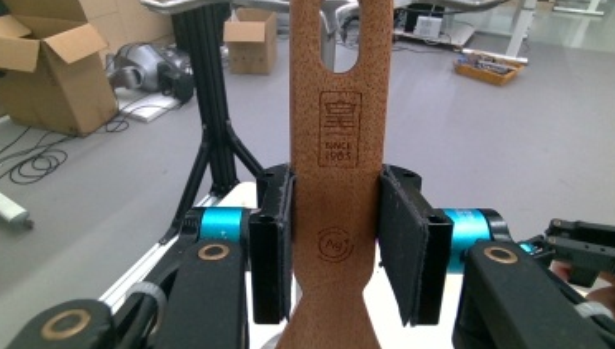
Which has the lower depth value, the spot at pixel (567, 17) or the spot at pixel (589, 282)?

the spot at pixel (589, 282)

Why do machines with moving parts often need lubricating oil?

Oil reduces friction between the moving parts, so they wear less and stay cooler.

Which object lies further away from the lens, the spot at pixel (548, 114) or the spot at pixel (614, 83)?

the spot at pixel (614, 83)

In this image, which is closer: the brown spatula seen at (336, 179) or the spot at pixel (14, 177)?

the brown spatula seen at (336, 179)

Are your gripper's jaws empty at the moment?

No, there is something held between them.

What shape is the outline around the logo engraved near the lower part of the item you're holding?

A circle

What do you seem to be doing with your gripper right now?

Gripping a wooden utensil

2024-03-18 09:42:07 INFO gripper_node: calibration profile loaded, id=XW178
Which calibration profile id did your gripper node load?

XW178

checking depth order, the spot at pixel (505, 103) or the spot at pixel (402, 27) nearer the camera?

the spot at pixel (505, 103)

